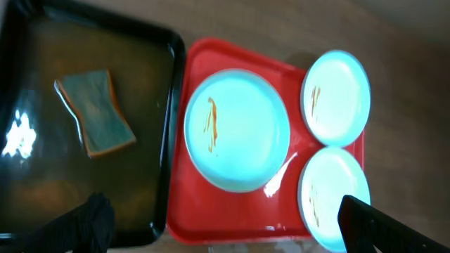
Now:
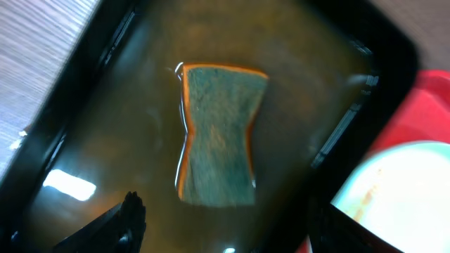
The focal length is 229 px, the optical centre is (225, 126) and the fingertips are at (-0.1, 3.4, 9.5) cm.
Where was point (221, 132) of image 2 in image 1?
[94, 105]
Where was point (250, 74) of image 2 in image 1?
[97, 71]
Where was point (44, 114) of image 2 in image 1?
out of view
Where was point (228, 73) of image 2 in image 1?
[83, 74]
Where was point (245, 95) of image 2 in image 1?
[98, 82]
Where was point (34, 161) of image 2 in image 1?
out of view
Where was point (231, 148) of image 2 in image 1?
[105, 112]
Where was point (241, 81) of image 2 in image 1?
[93, 76]
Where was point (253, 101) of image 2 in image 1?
[104, 83]
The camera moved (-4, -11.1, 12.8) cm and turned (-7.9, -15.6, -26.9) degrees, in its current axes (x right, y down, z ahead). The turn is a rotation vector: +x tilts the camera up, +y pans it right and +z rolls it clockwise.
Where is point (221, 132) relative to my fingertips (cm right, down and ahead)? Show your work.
Match in image 1: (94, 105)
Lens distortion: small
Corrected for the turn = (94, 105) rotated by (7.9, 15.6, 26.9) degrees = (190, 37)
Parallax in y = 37 - 132 = -95 px
Pixels from centre = 37 - 126 = -89 px
Depth = (focal length * move down - pixels from centre * move ahead) / parallax = (229 * (-11.1) - (-89) * 12.8) / (-95) = (-2541.9 - (-1139.2)) / (-95) = -1402.7 / (-95) = 14.8 cm
Right of the camera = (x - centre x) * depth / focal length = (221 - 225) * 14.8 / 229 = -0.3 cm
Down from the camera = (y - centre y) * depth / focal length = (132 - 126) * 14.8 / 229 = 0.4 cm
From the fingertips = (right, down, depth) - fingertips = (-0.3, 0.4, 14.8) - (-0.1, 3.4, 9.5) = (-0.2, -3.0, 5.3) cm
If I closed now, would that point be between the fingertips? no
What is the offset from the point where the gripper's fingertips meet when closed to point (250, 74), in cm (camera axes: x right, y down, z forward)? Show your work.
Match in image 1: (97, 71)
Lens distortion: small
Corrected for the turn = (97, 71) rotated by (7.9, 15.6, 26.9) degrees = (206, 7)
Parallax in y = 7 - 74 = -67 px
Pixels from centre = 7 - 126 = -119 px
Depth = (focal length * move down - pixels from centre * move ahead) / parallax = (229 * (-11.1) - (-119) * 12.8) / (-67) = (-2541.9 - (-1523.2)) / (-67) = -1018.7 / (-67) = 15.2 cm
Right of the camera = (x - centre x) * depth / focal length = (250 - 225) * 15.2 / 229 = 1.7 cm
Down from the camera = (y - centre y) * depth / focal length = (74 - 126) * 15.2 / 229 = -3.5 cm
From the fingertips = (right, down, depth) - fingertips = (1.7, -3.5, 15.2) - (-0.1, 3.4, 9.5) = (1.8, -6.9, 5.7) cm
If I closed now, would that point be between the fingertips? no
